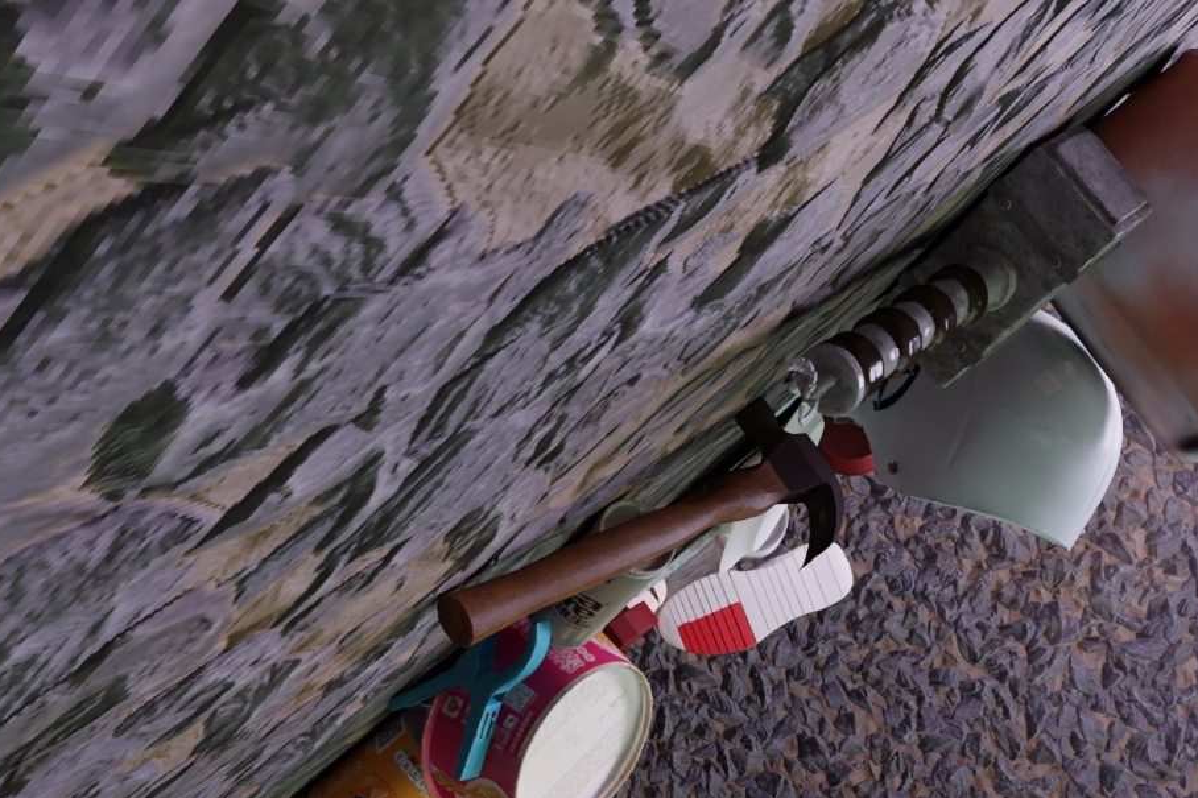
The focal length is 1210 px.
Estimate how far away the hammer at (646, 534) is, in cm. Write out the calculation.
Edges: (466, 646), (800, 436)
Physical size parallel to the image plane: about 23.7 cm
Apparent size = sqrt((800 - 466)^2 + (646 - 436)^2) = 395 px
Distance = focal length * physical size / apparent size = 1210 * 23.7 / 395 = 72.6 cm
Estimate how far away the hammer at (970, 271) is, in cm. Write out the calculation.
Edges: (822, 416), (1117, 161)
Physical size parallel to the image plane: about 23.1 cm
Apparent size = sqrt((1117 - 822)^2 + (416 - 161)^2) = 390 px
Distance = focal length * physical size / apparent size = 1210 * 23.1 / 390 = 71.7 cm
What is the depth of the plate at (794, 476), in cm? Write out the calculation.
Edges: (756, 398), (831, 545)
Physical size parallel to the image plane: about 14.4 cm
Apparent size = sqrt((831 - 756)^2 + (545 - 398)^2) = 165 px
Distance = focal length * physical size / apparent size = 1210 * 14.4 / 165 = 105.6 cm
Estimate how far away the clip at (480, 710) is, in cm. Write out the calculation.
Edges: (547, 621), (459, 780)
Physical size parallel to the image plane: about 12.2 cm
Apparent size = sqrt((547 - 459)^2 + (780 - 621)^2) = 182 px
Distance = focal length * physical size / apparent size = 1210 * 12.2 / 182 = 81.1 cm
